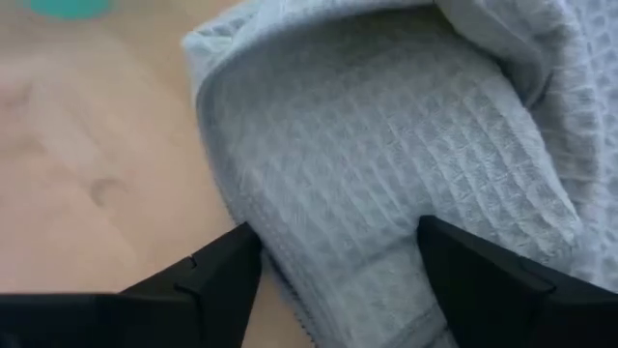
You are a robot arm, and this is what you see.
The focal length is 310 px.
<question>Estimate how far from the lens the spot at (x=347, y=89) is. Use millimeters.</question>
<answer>104 mm.</answer>
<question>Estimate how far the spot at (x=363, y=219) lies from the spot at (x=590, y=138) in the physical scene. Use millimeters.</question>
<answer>89 mm.</answer>
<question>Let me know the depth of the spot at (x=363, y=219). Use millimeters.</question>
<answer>95 mm.</answer>
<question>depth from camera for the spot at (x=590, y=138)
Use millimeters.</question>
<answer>110 mm.</answer>
